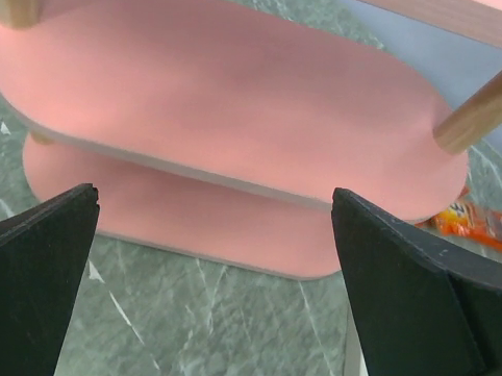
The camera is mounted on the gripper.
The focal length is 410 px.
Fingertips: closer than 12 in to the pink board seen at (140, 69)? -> yes
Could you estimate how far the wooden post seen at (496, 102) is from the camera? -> 11.4 in
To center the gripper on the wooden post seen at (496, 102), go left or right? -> right
